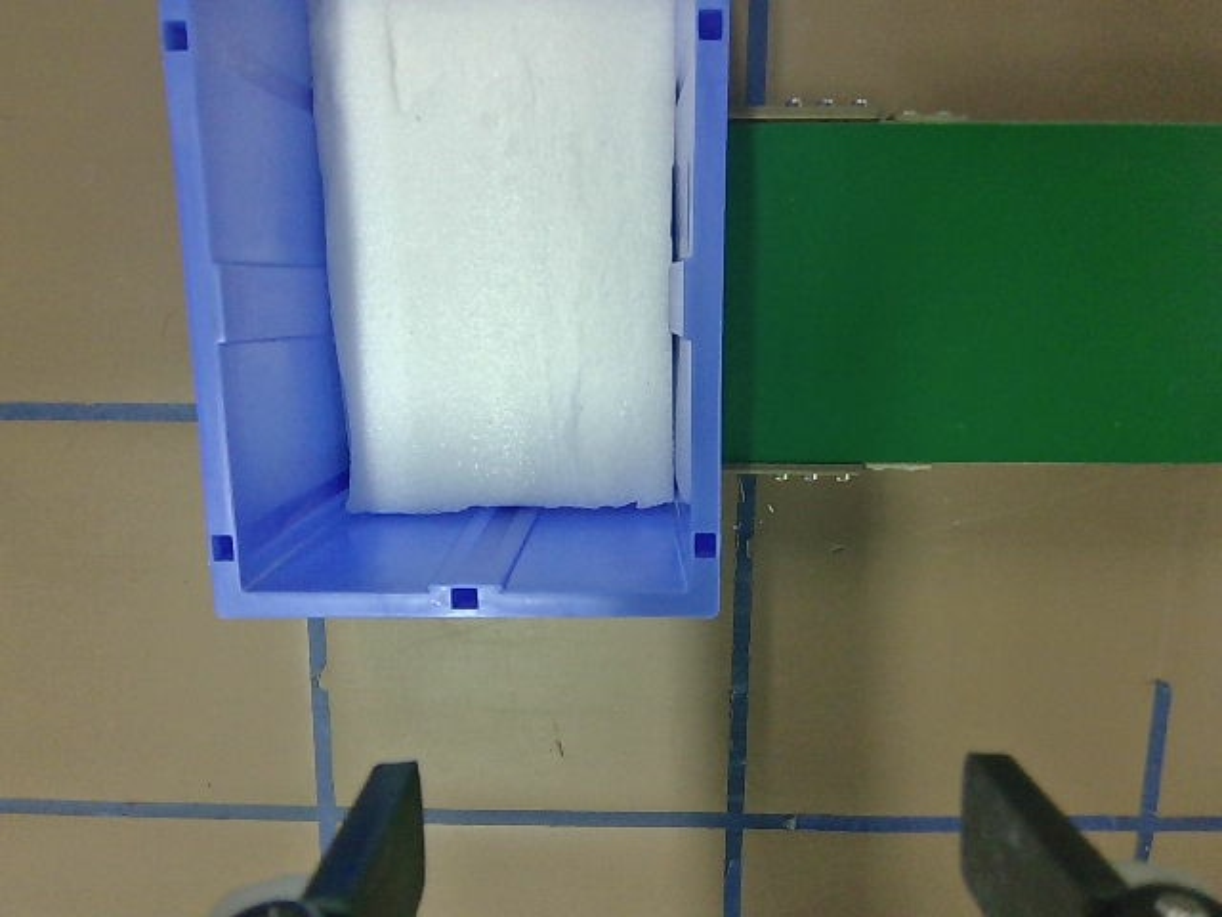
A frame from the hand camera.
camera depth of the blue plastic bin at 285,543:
37.6 cm.
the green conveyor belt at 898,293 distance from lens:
38.4 cm.
